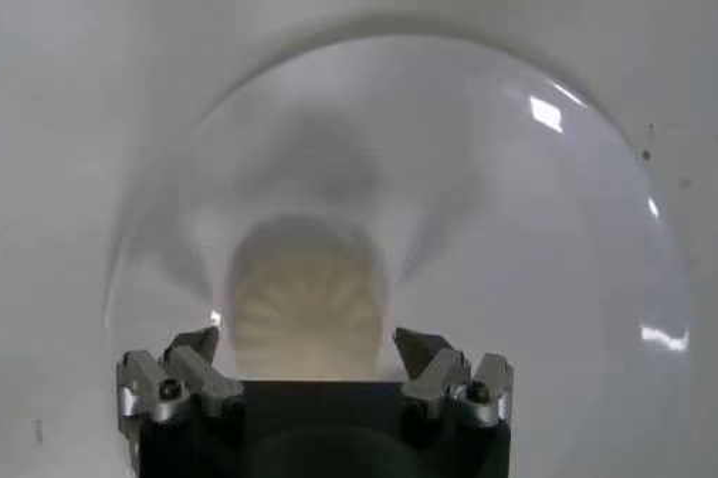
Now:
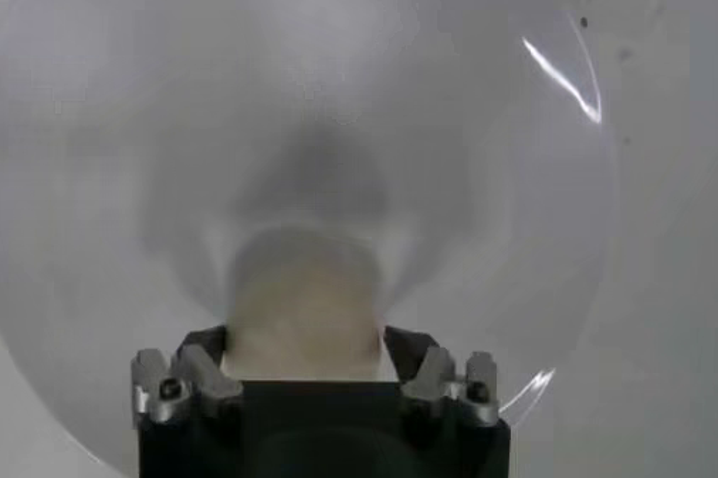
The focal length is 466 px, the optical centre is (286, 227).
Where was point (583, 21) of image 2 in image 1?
[650, 154]
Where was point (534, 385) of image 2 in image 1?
out of view
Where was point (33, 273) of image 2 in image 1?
hidden
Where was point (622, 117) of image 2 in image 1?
[689, 239]
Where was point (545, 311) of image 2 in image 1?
[624, 427]
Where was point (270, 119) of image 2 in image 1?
[367, 266]
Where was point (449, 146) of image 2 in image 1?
[530, 279]
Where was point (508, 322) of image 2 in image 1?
[590, 438]
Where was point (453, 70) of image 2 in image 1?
[533, 210]
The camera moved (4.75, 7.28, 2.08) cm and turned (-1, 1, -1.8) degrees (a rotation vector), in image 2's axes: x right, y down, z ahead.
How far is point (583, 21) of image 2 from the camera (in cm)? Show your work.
Same point in image 1: (650, 154)
Lens distortion: small
Without the rotation = (650, 154) rotated by (1, -1, 1.8) degrees = (640, 158)
Disparity in y = 158 - 21 = 137 px
Pixels from centre = 158 - 227 = -69 px
Depth = (focal length × move down - pixels from centre × move ahead) / disparity = (466 × 7.28 - (-69) × 2.08) / 137 = (3392.48 - (-143.52)) / 137 = 3536 / 137 = 25.8 cm
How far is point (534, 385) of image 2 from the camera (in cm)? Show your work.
Same point in image 1: out of view, so can't triangulate
Estimated depth ≈ 26.2 cm
